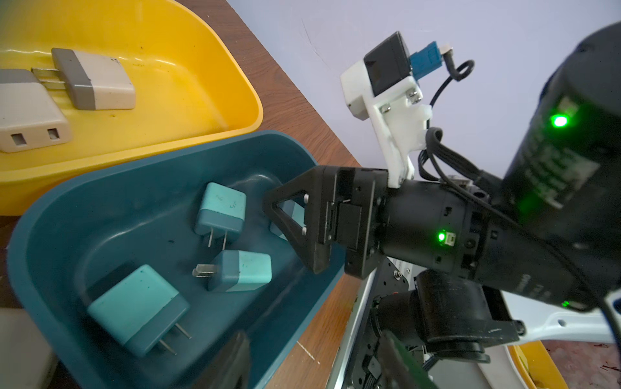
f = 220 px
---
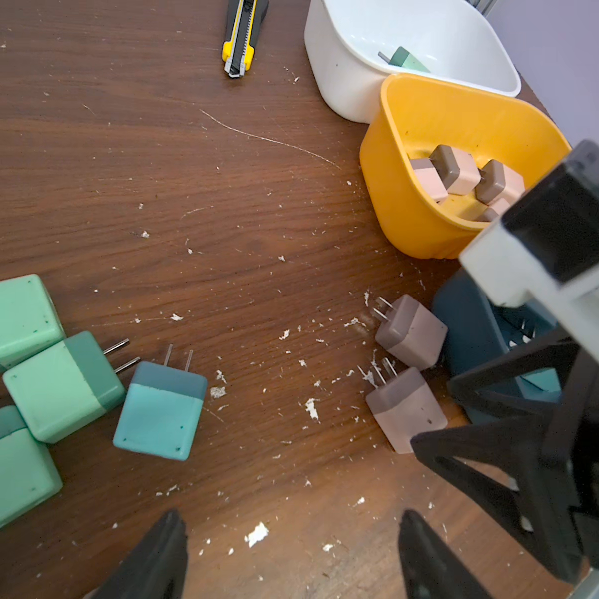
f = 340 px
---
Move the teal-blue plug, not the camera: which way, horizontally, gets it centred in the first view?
Right
